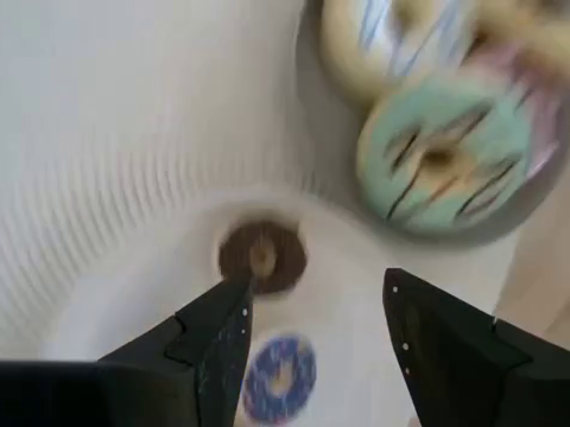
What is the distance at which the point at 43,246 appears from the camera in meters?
0.171

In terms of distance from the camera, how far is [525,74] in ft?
0.708

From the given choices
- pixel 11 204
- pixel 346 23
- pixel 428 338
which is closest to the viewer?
pixel 428 338

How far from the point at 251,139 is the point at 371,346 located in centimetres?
13.8

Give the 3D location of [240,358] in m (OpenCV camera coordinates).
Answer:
(-0.010, 0.033, 0.087)

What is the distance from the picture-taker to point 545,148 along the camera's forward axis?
233mm

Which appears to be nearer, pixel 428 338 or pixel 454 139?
pixel 428 338

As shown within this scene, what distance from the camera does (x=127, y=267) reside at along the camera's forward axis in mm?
177

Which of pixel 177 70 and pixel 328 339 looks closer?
pixel 177 70

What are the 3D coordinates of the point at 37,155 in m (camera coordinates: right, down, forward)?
(-0.111, -0.026, 0.167)

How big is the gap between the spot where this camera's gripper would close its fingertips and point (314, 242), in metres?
0.099

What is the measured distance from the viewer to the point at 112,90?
0.175 meters

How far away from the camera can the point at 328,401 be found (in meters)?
0.221

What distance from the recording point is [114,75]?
17.5 centimetres

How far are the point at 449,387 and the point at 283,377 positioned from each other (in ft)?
0.443

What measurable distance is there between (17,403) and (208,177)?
0.541 feet

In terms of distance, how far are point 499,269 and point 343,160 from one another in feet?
0.455

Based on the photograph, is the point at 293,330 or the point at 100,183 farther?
the point at 293,330

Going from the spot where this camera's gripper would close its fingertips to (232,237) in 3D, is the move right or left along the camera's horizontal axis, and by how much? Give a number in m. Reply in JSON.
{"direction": "left", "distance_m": 0.033}

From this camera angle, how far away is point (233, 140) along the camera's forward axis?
0.197m

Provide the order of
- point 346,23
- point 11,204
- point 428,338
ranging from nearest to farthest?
point 428,338
point 11,204
point 346,23

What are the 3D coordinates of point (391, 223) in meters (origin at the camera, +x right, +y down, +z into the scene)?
(0.059, 0.006, 0.217)

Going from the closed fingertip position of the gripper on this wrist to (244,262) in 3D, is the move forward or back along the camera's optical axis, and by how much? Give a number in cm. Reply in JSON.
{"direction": "forward", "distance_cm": 8.8}

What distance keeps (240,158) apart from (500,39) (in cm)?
15.4

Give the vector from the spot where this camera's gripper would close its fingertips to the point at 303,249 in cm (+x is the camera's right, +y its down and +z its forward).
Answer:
(0.3, -0.1, 9.8)

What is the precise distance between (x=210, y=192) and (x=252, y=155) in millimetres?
29

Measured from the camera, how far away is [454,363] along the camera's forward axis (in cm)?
6.9
